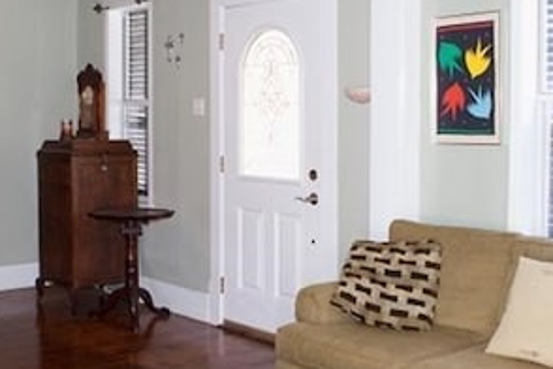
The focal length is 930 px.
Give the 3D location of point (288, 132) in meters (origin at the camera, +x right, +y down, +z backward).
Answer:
(0.07, -0.30, -5.47)

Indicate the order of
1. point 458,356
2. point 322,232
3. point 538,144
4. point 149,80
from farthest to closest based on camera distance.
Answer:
point 149,80
point 322,232
point 538,144
point 458,356

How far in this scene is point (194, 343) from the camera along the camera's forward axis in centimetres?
552

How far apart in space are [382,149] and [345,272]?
0.83m

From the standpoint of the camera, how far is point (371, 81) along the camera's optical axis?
4.76 meters

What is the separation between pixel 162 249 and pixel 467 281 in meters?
2.95

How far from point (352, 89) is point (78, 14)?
129 inches

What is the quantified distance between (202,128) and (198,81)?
31cm

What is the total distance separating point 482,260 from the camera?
13.2 feet

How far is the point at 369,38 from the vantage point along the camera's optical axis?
485 centimetres

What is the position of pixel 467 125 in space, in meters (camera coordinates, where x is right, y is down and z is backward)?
(0.90, -0.28, -4.42)

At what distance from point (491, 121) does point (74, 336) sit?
287cm

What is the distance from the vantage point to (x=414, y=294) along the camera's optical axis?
398cm

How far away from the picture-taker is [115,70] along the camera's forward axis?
7.04 m

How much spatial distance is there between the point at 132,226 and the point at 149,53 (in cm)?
131

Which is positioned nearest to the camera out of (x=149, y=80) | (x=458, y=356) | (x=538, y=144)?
(x=458, y=356)

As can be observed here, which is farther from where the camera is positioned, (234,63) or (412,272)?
(234,63)

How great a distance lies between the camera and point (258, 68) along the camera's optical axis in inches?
222

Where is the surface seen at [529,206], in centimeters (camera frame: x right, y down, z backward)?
(115, 10, -427)

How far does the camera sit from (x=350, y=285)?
13.3ft

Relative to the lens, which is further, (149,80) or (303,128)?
(149,80)

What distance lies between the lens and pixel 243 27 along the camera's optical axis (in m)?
5.69

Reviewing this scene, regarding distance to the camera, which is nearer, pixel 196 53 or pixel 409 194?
pixel 409 194
